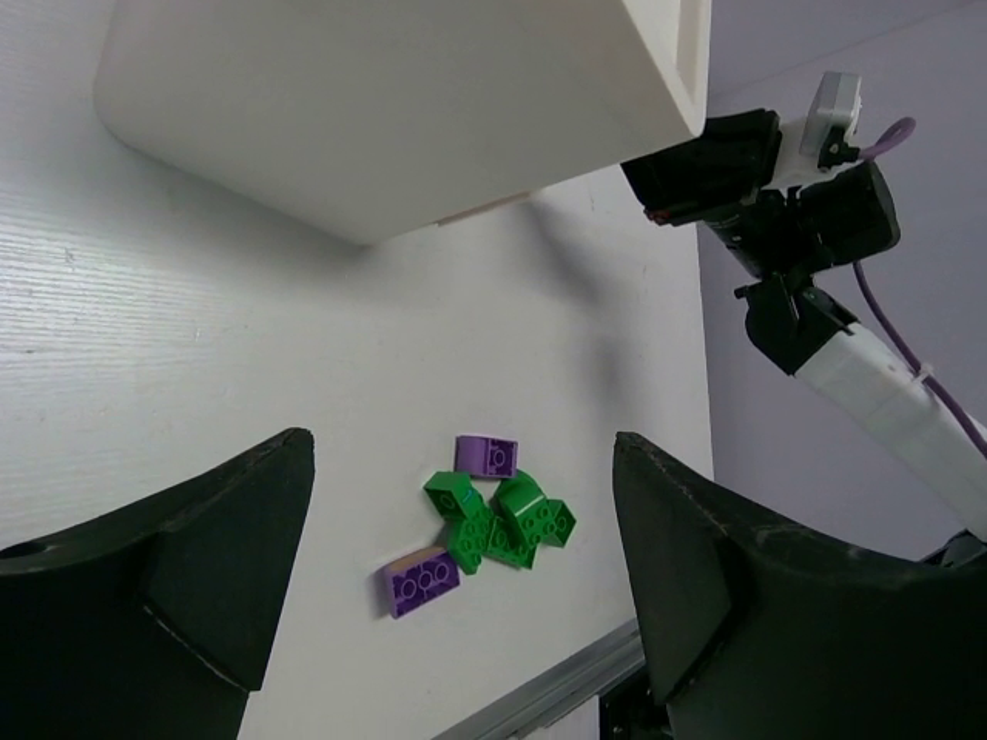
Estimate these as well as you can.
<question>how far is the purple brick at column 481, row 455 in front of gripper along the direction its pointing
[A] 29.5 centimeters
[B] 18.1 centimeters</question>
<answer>B</answer>
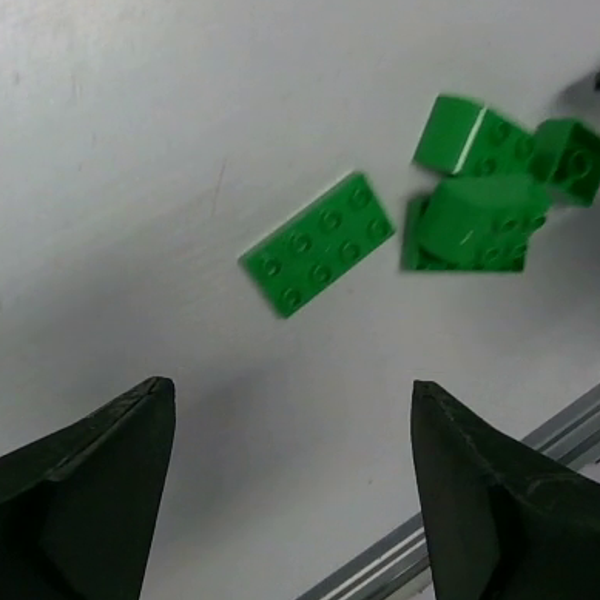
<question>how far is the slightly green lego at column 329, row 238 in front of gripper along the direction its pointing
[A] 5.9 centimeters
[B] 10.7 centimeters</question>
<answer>B</answer>
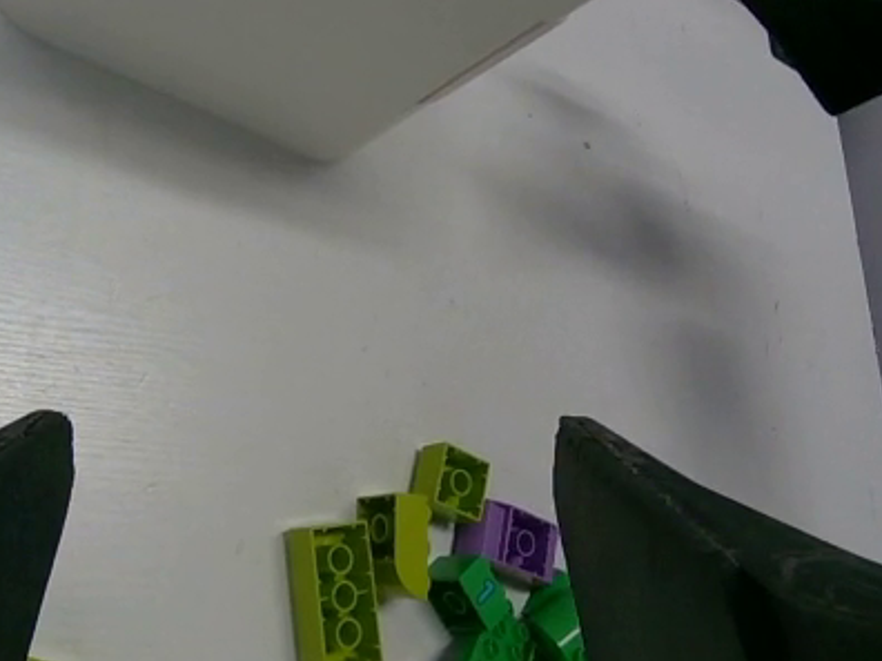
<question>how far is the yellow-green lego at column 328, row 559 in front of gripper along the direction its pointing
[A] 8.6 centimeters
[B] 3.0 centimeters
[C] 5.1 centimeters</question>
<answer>A</answer>
